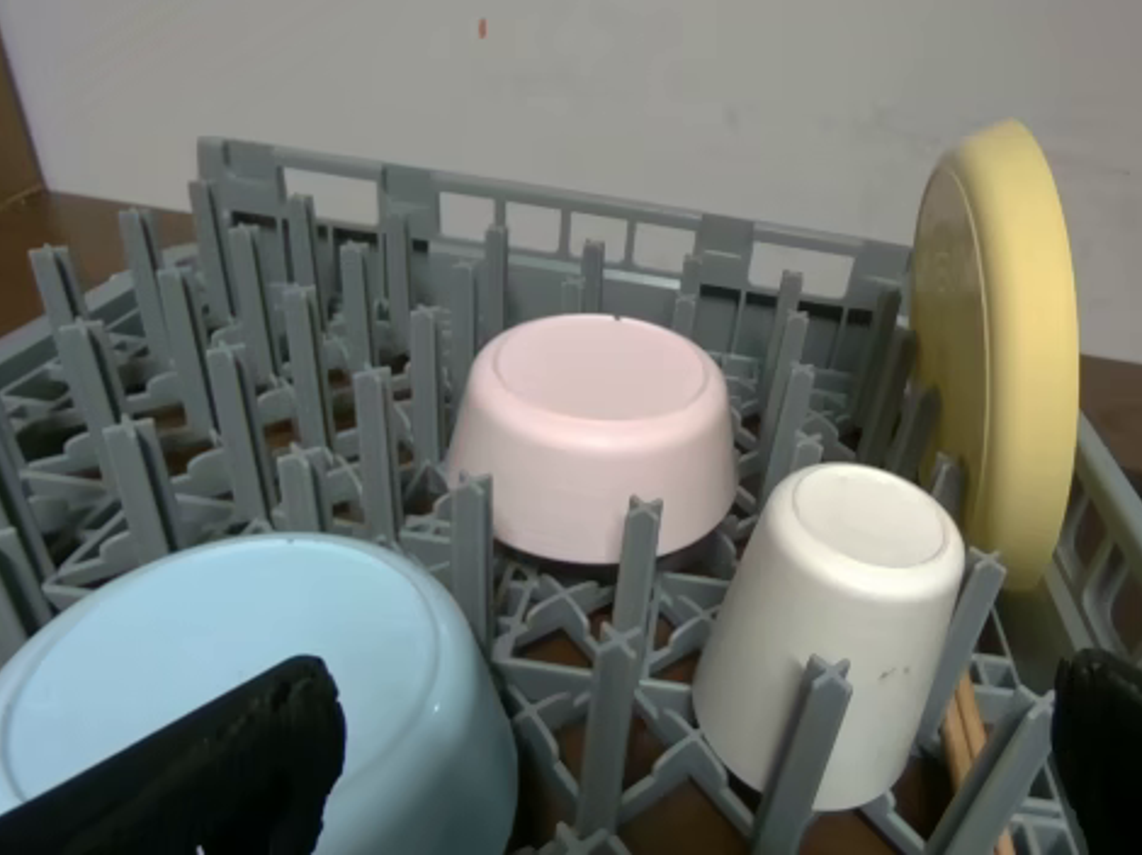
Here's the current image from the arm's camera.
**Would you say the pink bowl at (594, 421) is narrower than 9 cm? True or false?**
False

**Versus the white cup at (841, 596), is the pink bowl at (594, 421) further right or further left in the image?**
Left

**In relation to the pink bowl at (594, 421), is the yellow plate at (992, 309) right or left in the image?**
Right

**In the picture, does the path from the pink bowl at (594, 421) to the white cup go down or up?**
Down

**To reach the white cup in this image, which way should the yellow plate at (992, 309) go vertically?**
Down

